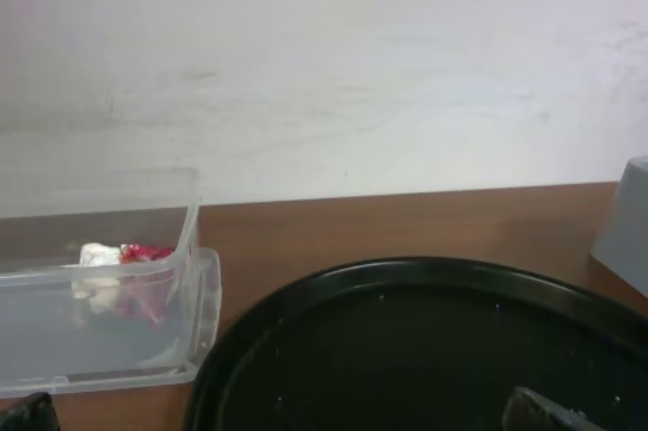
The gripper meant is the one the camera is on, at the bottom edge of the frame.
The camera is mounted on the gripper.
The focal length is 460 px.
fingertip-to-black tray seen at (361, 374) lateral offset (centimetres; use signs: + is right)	5.9
